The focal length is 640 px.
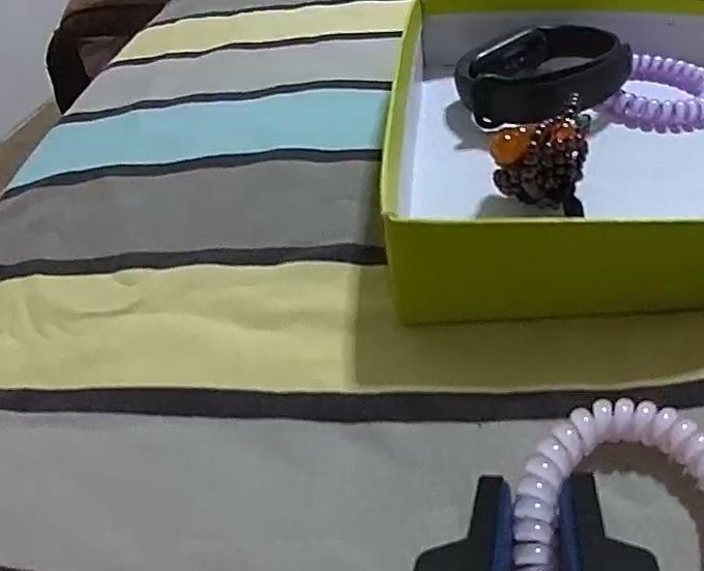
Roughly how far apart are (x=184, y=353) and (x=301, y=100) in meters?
0.126

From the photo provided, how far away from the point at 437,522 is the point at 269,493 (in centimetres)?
3.8

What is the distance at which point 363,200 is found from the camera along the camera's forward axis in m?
0.200

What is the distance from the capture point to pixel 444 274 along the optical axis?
0.146 metres

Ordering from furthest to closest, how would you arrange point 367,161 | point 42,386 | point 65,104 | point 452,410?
1. point 65,104
2. point 367,161
3. point 42,386
4. point 452,410

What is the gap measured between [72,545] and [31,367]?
0.062m

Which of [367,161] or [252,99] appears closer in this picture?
[367,161]

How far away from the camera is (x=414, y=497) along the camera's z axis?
12.8 centimetres

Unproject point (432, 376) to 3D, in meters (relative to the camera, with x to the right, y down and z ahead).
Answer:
(0.019, 0.021, 0.149)

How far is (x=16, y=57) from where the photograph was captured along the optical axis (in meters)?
1.243

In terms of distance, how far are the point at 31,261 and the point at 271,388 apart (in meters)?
0.118

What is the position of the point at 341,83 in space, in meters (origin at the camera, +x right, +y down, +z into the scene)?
(-0.008, -0.084, 0.259)

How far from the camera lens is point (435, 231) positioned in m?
0.137

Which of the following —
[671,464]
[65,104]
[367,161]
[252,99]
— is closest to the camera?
[671,464]

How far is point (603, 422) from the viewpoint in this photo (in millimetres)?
123

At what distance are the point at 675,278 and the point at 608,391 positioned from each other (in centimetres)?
3.2

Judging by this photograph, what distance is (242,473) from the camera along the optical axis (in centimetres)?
14.0

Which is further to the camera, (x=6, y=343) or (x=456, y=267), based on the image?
(x=6, y=343)

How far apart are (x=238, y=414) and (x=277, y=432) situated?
0.47 inches

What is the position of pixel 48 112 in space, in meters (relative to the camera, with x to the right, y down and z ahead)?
(-0.755, -0.410, 1.375)

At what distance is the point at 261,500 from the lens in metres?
0.134

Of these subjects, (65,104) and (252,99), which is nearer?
(252,99)

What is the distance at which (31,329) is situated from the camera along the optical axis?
186 mm
